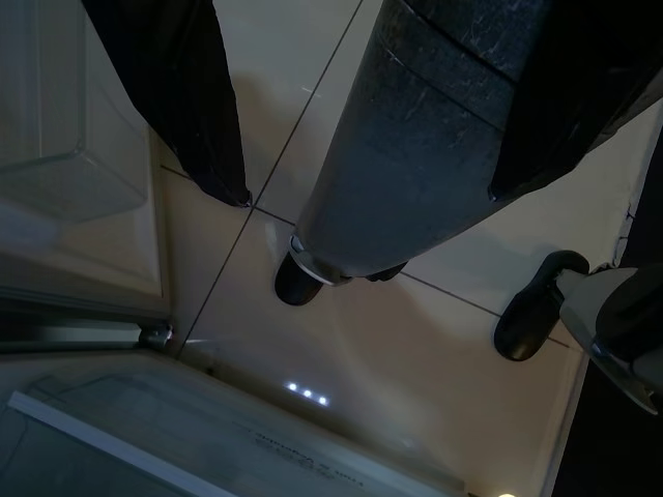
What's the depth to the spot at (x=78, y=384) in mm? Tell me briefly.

The estimated depth of the spot at (x=78, y=384) from the camera is 374mm.

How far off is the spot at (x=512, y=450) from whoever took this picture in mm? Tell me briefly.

The distance from the camera to the spot at (x=512, y=450) is 583mm.

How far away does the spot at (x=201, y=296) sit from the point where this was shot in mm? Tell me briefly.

Seen from the camera, the spot at (x=201, y=296) lies at a depth of 605mm.

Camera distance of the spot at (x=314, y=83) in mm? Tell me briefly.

Along the camera's viewing axis, the spot at (x=314, y=83) is 661mm out.

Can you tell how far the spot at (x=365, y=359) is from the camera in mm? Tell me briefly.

The z-distance from the camera to the spot at (x=365, y=359) is 598mm.

